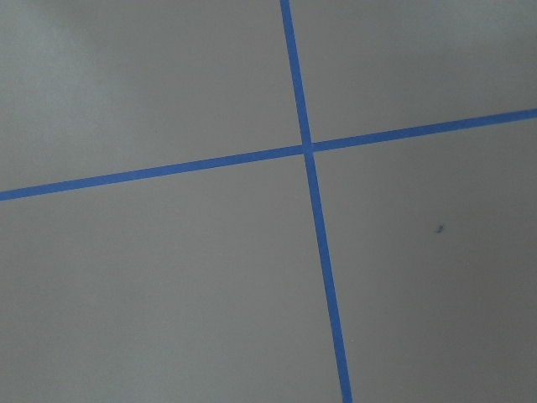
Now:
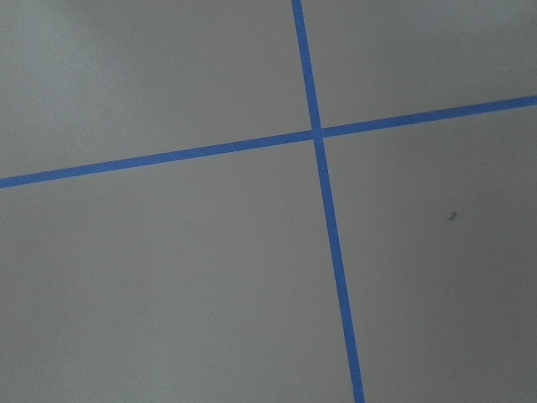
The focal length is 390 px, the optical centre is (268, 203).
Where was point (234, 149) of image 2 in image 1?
[226, 163]
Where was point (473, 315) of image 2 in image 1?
[459, 325]
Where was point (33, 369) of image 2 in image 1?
[30, 379]
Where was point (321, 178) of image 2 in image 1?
[311, 191]
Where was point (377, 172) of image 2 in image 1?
[366, 186]
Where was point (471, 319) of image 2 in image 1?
[458, 329]
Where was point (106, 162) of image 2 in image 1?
[101, 176]
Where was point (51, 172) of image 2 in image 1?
[48, 185]
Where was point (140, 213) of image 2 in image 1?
[135, 226]
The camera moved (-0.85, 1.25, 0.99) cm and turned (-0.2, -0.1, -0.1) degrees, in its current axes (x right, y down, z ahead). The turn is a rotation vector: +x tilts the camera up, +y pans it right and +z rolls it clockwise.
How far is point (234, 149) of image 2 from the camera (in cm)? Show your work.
Match in image 1: (226, 163)
Lens distortion: small
With the camera's turn undone = (226, 163) rotated by (0.2, 0.1, 0.1) degrees = (227, 162)
Disparity in y = 162 - 149 = 13 px
Pixels from centre = 162 - 203 = -41 px
Depth = (focal length * move down - pixels from centre * move ahead) / disparity = (390 * 1.25 - (-41) * 0.99) / 13 = (487.5 - (-40.59)) / 13 = 528.09 / 13 = 40.6 cm
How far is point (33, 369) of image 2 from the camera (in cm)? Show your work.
Match in image 1: (30, 379)
Lens distortion: small
With the camera's turn undone = (30, 379) rotated by (0.2, 0.1, 0.1) degrees = (31, 377)
Disparity in y = 377 - 369 = 8 px, too small to triangulate
Depth by eye ≈ 40.9 cm
